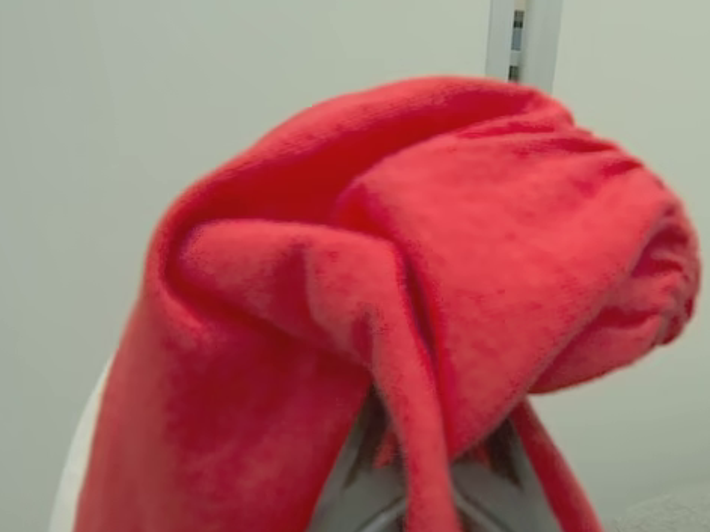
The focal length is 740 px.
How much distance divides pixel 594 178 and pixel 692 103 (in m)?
0.905

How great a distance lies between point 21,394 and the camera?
0.682m

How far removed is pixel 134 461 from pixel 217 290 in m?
0.031

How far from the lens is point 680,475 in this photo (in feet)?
3.267

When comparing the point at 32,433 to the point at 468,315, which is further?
the point at 32,433

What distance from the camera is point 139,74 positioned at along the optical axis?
673mm

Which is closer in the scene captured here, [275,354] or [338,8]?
[275,354]

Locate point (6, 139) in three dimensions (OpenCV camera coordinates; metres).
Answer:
(-0.286, -0.104, 0.645)

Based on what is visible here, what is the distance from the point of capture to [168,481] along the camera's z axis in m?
0.104

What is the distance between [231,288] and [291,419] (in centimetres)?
1.9

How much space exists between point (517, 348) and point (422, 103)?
4.3 centimetres

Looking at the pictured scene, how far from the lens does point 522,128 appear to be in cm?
10.5

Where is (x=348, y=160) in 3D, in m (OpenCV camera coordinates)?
(0.000, -0.014, 0.105)

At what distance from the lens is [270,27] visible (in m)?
0.704

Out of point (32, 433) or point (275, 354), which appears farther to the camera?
point (32, 433)

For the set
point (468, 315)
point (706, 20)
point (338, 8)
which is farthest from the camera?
point (706, 20)

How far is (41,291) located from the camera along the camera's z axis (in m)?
0.674

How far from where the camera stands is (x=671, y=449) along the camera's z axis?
983mm

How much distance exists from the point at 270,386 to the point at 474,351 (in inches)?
1.19

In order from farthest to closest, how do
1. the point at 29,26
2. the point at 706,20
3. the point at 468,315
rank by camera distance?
the point at 706,20 > the point at 29,26 > the point at 468,315

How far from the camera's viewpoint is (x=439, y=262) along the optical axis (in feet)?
0.278

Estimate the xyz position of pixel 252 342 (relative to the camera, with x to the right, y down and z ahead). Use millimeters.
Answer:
(-13, 10, 97)

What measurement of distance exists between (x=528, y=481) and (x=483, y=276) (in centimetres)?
2.3
